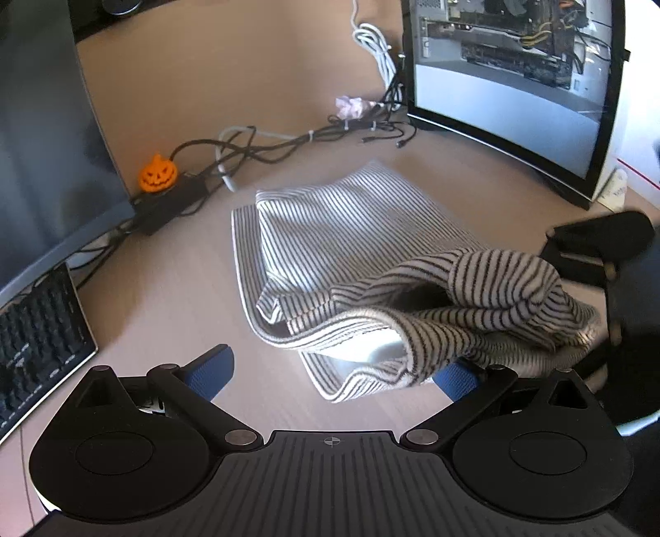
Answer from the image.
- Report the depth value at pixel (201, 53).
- 320 mm
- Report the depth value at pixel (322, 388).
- 195 mm
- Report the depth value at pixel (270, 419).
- 188 mm
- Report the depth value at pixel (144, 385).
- 78 mm
